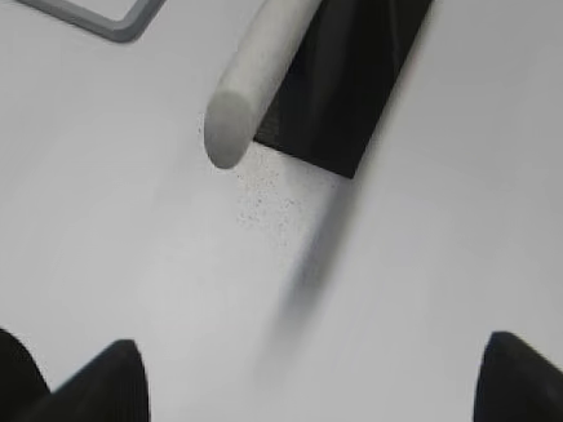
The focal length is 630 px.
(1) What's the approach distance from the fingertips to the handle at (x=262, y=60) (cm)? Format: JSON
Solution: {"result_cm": 14.0}
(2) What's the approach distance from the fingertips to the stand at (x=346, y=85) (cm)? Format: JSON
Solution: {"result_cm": 29.9}
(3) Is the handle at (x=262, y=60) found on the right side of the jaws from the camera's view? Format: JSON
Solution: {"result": false}
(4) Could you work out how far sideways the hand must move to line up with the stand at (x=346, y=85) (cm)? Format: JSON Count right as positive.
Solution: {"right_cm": 2.4}
